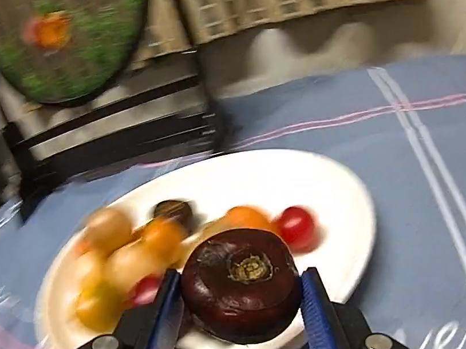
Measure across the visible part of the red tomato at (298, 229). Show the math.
True size ≈ 3.2 cm
Endpoints: (284, 210), (313, 248)
Size in the image = sqrt((313 - 284)^2 + (248 - 210)^2) = 48 px
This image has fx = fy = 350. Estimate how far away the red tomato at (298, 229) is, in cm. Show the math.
Distance = focal length * true size / size in the image = 350 * 3.2 / 48 = 23.3 cm
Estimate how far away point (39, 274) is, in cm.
31.6
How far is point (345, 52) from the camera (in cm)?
95.4
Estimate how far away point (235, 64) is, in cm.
104.6
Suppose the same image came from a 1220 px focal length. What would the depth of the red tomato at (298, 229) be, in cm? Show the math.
Distance = focal length * true size / size in the image = 1220 * 3.2 / 48 = 81.3 cm
